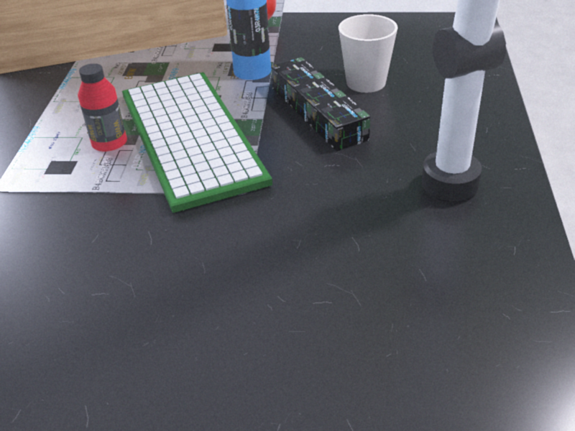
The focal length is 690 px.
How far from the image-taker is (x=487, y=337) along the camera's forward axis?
2.213ft

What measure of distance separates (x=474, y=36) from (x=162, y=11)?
0.612 meters

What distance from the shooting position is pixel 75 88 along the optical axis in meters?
1.081

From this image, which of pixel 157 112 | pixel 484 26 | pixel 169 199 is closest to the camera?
pixel 484 26

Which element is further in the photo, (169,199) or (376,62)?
(376,62)

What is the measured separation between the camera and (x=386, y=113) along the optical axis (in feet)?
3.246

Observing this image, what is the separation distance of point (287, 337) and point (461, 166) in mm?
302

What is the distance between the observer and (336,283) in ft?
2.426

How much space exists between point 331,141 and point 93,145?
12.90 inches

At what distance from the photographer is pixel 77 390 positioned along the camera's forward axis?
0.649 meters

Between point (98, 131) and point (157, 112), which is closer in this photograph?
point (98, 131)

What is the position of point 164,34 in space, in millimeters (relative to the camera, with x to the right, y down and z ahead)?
(-209, -307, 1165)

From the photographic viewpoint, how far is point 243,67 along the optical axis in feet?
3.498

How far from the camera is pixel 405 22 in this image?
1.211m

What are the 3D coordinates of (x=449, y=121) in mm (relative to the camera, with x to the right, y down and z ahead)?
(183, -107, 779)

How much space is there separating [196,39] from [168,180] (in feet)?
1.359

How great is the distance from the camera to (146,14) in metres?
1.135

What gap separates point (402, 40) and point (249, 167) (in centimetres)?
44.2

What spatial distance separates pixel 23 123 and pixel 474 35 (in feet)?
2.161

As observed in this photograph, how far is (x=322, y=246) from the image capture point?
0.785m

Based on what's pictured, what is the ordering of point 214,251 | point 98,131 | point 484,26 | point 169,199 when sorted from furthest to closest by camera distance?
1. point 98,131
2. point 169,199
3. point 214,251
4. point 484,26

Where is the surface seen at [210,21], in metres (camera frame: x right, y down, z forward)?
(-0.132, -0.330, 1.175)
